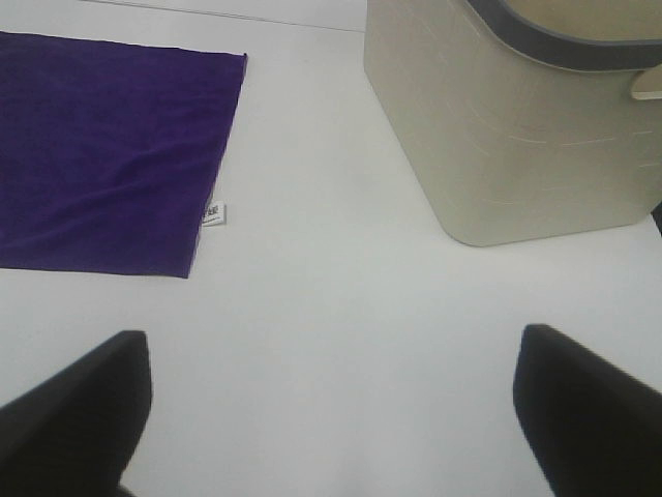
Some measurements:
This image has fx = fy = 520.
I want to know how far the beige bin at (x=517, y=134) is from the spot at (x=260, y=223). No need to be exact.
Estimated: 23 centimetres.
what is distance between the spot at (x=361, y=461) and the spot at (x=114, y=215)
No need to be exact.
Estimated: 28 centimetres.
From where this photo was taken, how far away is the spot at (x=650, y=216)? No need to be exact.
It's 49 centimetres away.
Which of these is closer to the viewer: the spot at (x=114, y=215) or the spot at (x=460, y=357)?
Going with the spot at (x=460, y=357).
